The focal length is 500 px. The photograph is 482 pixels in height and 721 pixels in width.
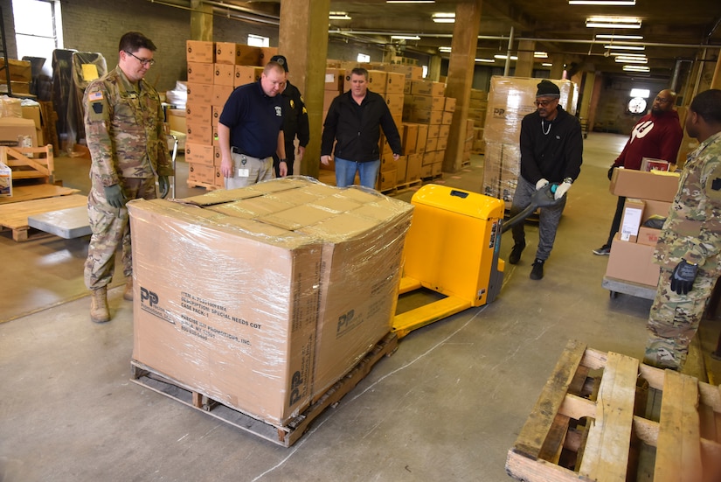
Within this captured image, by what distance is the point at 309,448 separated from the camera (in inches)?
91.5

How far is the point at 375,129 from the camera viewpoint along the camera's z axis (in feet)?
17.5

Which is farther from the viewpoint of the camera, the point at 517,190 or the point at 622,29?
the point at 622,29

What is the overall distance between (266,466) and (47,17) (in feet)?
44.2

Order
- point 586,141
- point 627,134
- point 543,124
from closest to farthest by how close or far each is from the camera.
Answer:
point 543,124
point 586,141
point 627,134

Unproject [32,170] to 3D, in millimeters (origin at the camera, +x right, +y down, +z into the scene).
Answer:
(-3939, -851, 6043)

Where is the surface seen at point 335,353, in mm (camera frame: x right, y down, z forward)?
(-127, 566, 2525)

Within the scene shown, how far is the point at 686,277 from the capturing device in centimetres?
274

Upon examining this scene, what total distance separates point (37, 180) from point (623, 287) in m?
6.61

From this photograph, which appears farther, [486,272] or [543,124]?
[543,124]

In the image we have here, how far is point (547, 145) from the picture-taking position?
15.5ft

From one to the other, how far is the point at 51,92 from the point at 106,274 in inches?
320

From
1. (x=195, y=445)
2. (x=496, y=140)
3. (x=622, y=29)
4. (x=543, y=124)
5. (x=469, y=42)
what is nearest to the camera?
(x=195, y=445)

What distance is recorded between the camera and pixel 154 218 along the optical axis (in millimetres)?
2322

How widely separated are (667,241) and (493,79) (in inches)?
173

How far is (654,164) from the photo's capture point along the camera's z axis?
193 inches

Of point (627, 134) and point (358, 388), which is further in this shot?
point (627, 134)

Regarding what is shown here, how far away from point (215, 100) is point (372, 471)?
583cm

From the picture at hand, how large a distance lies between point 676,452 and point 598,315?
256 cm

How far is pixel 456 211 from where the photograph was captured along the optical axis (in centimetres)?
379

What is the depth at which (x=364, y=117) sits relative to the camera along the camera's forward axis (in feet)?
17.1

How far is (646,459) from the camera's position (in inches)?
98.3

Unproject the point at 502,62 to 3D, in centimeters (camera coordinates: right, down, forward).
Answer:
(713, -898, 2531)
